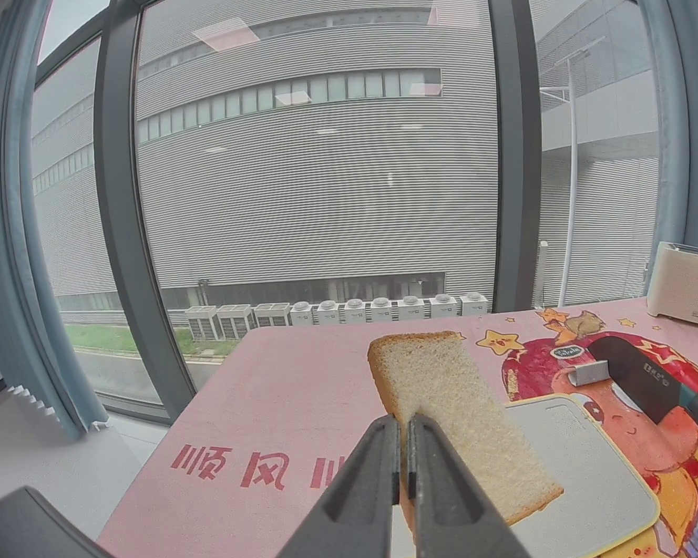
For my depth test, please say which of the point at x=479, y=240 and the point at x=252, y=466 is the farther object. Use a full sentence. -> Of the point at x=479, y=240 and the point at x=252, y=466, the more distant from the viewpoint is the point at x=479, y=240.
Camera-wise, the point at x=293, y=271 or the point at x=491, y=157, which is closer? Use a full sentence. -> Depth-wise, of the point at x=293, y=271 and the point at x=491, y=157, the nearer is the point at x=491, y=157.
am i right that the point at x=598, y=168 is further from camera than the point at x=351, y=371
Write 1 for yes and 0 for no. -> 1
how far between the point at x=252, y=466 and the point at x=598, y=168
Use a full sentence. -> The 3D distance between the point at x=252, y=466 and the point at x=598, y=168 comes to 119.6 cm.
